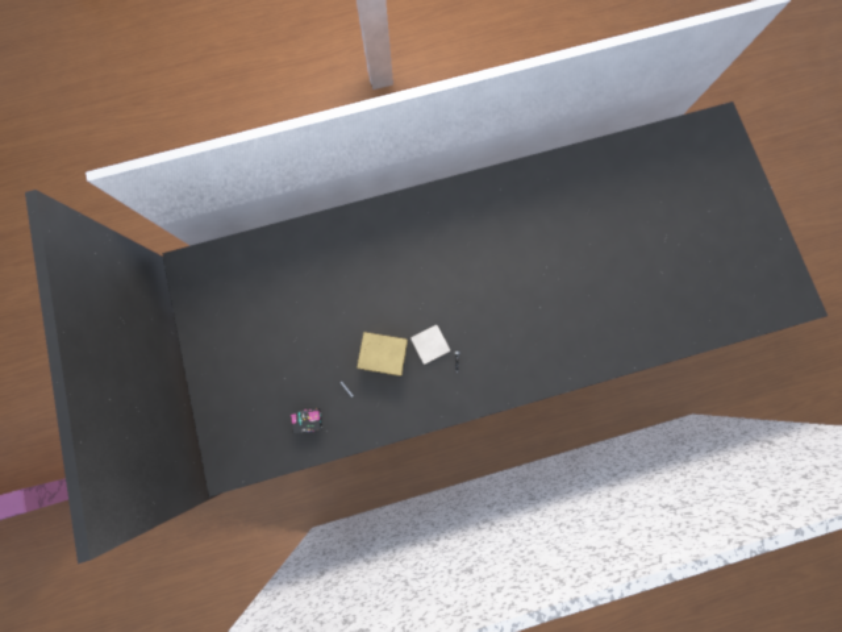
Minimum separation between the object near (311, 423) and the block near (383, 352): 13.5 cm
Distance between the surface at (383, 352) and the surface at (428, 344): 11.7 cm
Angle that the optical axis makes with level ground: 80 degrees
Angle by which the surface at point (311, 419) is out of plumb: 89 degrees
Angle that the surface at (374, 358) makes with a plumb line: 83 degrees
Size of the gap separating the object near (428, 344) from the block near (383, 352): 1.1 cm
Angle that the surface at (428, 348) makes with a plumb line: 90 degrees
